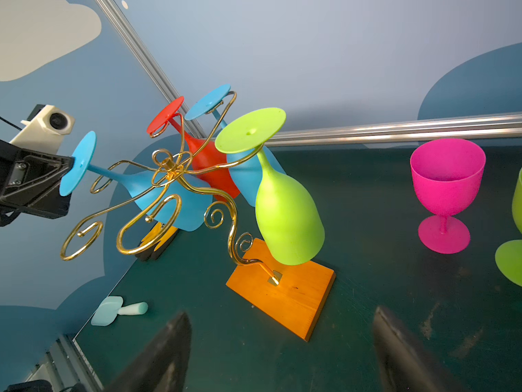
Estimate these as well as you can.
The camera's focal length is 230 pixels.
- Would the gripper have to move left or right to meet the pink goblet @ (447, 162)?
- right
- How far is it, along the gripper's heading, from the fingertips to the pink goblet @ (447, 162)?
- 26.7 cm
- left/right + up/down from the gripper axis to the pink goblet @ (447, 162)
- right: 26.3 cm / down: 3.8 cm
